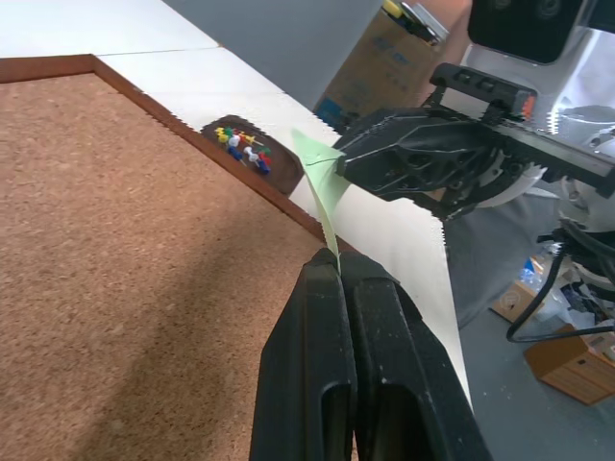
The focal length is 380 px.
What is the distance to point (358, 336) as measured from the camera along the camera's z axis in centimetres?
6.4

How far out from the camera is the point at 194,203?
22.7 cm

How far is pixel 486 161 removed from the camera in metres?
0.157

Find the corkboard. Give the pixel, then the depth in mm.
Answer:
(116, 221), 183 mm

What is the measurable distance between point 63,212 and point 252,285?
0.096 m

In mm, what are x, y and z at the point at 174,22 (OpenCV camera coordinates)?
(-168, -267, 475)

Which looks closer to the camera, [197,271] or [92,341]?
[92,341]

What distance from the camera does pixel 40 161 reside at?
181 mm

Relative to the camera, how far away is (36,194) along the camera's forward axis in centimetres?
16.7

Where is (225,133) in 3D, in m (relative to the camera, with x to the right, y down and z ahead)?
(-0.067, -0.081, 0.312)

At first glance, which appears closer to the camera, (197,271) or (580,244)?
(197,271)

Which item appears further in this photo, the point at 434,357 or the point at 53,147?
the point at 53,147

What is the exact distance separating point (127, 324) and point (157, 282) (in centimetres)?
2.6

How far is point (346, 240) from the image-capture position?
1.012 ft

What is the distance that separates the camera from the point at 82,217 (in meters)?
0.172

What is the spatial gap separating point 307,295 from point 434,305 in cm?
29.1

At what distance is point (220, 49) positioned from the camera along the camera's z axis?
50.7 centimetres

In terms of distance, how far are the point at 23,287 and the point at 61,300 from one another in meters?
0.013
